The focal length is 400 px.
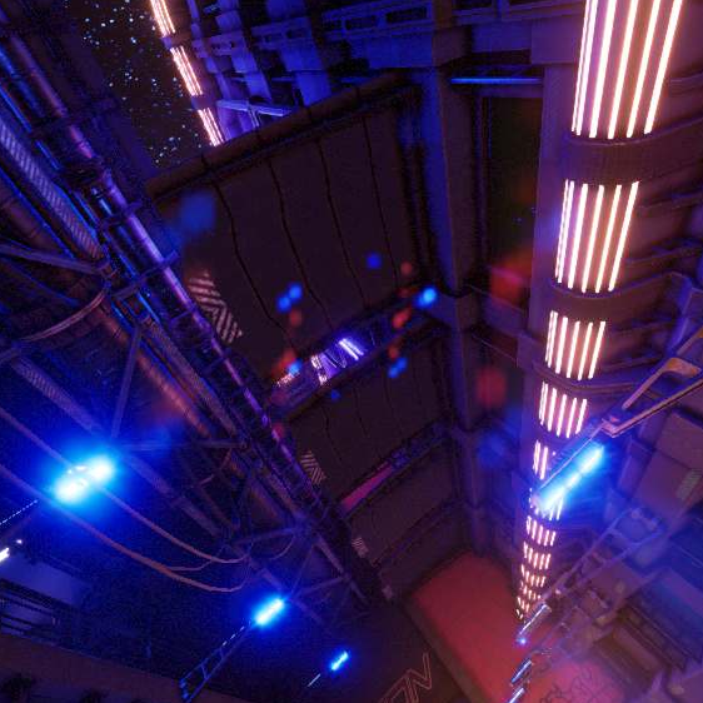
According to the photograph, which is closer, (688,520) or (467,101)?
(467,101)

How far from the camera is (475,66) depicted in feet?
18.1

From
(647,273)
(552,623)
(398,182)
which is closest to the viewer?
(647,273)

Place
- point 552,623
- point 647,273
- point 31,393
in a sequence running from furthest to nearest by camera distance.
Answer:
point 552,623 > point 31,393 > point 647,273

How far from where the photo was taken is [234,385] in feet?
44.0

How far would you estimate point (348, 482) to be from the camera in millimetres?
10954

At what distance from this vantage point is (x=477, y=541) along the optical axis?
1746cm

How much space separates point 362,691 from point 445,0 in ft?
75.5

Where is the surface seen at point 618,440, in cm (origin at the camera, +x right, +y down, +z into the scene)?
(496, 165, 750)

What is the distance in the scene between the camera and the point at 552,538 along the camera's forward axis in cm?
1029

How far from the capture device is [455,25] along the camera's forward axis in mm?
4746

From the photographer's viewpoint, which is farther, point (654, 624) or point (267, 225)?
point (654, 624)

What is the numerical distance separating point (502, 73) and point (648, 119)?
8.03ft

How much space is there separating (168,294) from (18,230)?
4958 mm

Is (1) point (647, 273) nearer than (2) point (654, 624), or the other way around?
(1) point (647, 273)

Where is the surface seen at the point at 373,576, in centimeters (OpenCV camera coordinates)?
(113, 1157, 2113)

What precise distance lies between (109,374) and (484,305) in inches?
293

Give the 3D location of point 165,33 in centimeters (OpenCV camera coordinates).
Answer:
(-566, -971, 1185)

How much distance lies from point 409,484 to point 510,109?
35.5 ft

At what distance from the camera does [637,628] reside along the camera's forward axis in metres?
10.5

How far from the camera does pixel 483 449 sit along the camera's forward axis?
41.4ft

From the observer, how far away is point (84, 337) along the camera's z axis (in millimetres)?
6843

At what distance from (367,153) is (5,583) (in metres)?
10.9
